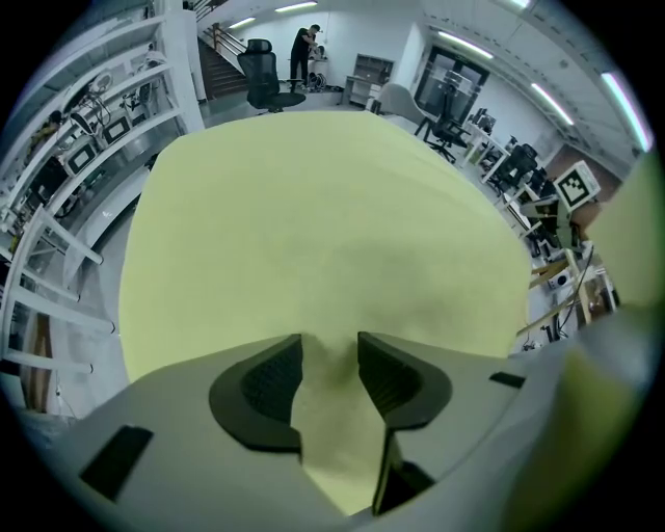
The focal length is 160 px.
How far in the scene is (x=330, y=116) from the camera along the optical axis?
297 millimetres

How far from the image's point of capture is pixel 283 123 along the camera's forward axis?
0.25m

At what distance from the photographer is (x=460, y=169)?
2.02 meters
